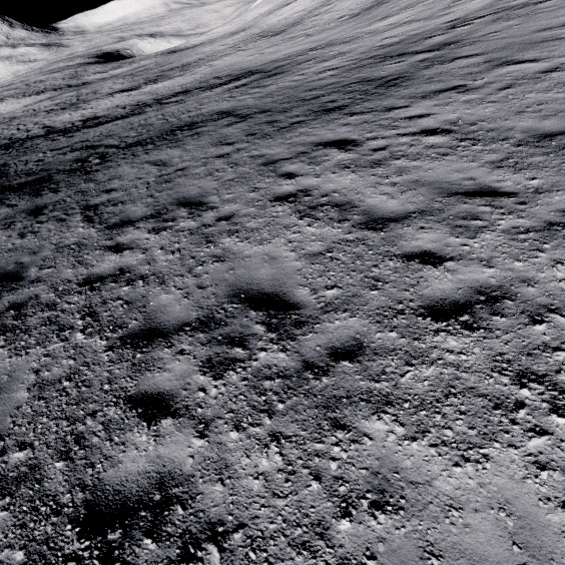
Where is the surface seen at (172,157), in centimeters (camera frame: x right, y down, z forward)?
(-380, -431, 1077)

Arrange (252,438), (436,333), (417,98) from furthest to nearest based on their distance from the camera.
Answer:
1. (417,98)
2. (436,333)
3. (252,438)

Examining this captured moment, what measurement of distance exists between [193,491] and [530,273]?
456cm

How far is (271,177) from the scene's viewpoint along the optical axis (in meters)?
7.71

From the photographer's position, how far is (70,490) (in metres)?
3.11

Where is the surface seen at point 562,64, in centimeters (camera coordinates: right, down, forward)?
(749, -586, 876)

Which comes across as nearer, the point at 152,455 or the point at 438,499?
the point at 438,499

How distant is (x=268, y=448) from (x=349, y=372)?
3.75 feet

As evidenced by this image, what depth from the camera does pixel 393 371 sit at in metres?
3.50

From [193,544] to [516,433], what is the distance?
2897 mm

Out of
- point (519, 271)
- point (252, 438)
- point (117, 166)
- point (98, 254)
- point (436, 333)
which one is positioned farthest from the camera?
point (117, 166)

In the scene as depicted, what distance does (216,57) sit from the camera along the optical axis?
39805 millimetres

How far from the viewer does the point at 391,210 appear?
5.75 metres

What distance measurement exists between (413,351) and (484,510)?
1448mm

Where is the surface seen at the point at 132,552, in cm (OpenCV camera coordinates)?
(-125, 224, 268)

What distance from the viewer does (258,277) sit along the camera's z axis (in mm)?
5039

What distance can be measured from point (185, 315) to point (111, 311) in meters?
1.38

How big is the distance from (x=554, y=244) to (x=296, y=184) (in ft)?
15.3

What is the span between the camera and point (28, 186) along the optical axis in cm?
1201

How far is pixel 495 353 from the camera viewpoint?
3.47 metres

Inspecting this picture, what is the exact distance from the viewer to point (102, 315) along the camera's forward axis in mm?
5035

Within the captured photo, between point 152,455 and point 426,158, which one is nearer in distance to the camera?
point 152,455

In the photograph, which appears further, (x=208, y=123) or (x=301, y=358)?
(x=208, y=123)
